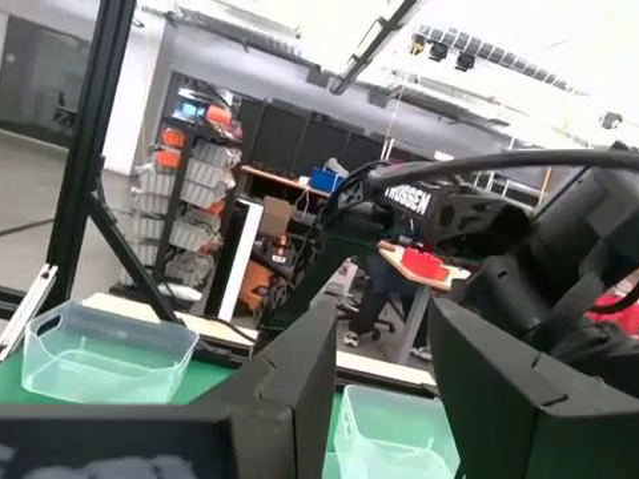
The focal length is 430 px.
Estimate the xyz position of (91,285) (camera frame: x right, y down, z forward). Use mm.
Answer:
(-1374, 277, 2658)

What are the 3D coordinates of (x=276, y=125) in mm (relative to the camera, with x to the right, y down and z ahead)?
(-382, -1020, 3901)

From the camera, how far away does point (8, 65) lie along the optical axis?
4391 mm

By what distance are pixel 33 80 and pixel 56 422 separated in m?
5.473

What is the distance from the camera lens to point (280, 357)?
0.073 meters

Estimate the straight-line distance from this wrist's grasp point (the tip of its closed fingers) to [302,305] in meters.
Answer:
0.589

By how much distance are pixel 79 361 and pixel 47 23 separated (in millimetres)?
5006

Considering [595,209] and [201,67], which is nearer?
[595,209]

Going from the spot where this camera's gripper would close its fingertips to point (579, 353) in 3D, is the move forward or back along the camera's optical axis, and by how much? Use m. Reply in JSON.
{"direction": "forward", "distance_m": 0.122}

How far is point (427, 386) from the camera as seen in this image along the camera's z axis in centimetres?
83.5

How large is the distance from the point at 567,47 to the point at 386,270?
2399 mm

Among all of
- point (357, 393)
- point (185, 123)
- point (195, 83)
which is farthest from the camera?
point (195, 83)

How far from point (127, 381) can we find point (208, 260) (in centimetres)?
224.0

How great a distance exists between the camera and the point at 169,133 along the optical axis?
2.319m

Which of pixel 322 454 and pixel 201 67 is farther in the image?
pixel 201 67

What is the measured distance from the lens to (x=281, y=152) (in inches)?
154.74

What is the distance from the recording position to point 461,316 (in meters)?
0.093

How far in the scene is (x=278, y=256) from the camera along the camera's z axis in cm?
302.2

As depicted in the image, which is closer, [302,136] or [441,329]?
[441,329]

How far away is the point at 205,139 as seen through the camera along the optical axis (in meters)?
2.375

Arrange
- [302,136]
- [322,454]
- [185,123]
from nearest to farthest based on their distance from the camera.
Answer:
1. [322,454]
2. [185,123]
3. [302,136]

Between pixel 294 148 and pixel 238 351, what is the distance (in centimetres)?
334.3

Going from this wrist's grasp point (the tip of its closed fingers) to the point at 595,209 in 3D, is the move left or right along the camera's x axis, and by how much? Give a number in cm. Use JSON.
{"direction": "right", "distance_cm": 13.7}

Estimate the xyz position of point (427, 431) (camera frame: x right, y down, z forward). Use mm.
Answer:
(169, 299, 660)

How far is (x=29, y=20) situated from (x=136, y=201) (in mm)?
3282

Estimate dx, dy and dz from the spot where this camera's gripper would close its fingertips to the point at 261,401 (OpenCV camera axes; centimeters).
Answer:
(-2.3, 0.3, -5.0)

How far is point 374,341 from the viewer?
326.0 cm
